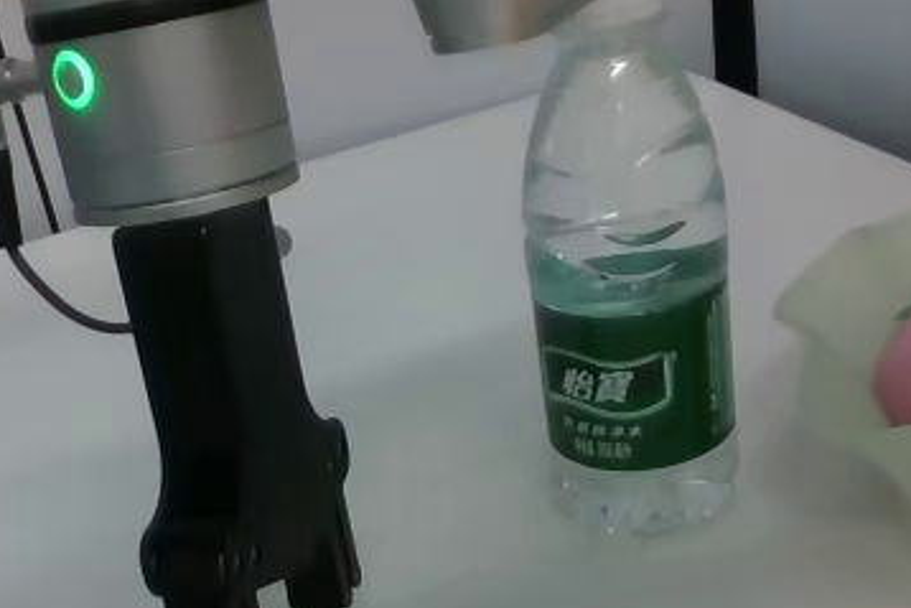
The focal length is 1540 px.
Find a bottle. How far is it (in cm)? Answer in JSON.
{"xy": [624, 179], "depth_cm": 43.1}
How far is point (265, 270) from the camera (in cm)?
37.1
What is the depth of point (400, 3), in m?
0.86
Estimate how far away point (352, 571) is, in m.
0.45
